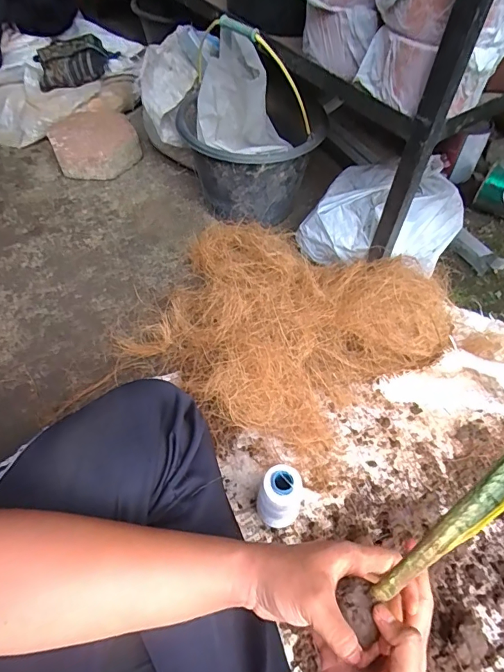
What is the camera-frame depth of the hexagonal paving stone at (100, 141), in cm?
102.5
